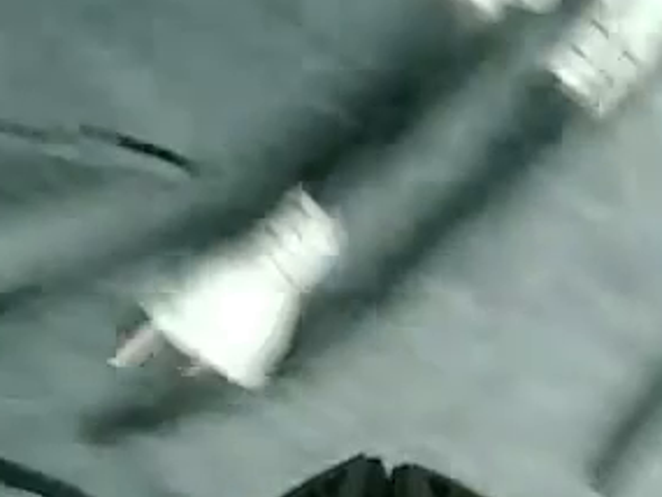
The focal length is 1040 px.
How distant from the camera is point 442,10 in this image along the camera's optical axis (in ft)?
0.754

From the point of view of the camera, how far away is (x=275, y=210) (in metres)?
0.226

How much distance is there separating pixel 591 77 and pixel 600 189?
0.082 ft

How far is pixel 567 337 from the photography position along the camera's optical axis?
22.2cm

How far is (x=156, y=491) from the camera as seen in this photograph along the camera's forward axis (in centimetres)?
22.2

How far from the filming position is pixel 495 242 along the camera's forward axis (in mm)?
224

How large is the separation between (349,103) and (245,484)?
0.274 ft

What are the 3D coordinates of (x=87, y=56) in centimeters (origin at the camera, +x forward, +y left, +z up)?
(23.1, 5.0, 4.0)

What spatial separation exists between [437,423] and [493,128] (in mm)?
65

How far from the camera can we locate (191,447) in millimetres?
223

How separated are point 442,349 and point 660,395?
0.160ft

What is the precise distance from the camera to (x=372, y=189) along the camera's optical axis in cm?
22.6

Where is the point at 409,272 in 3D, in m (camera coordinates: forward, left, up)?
(0.224, -0.017, -0.005)

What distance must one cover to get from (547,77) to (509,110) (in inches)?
0.44

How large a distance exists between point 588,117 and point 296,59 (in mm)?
65

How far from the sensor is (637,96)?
0.744 feet

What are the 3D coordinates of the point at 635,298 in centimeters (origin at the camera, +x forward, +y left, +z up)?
(22.2, -6.6, -1.1)

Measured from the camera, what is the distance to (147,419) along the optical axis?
22.4 cm
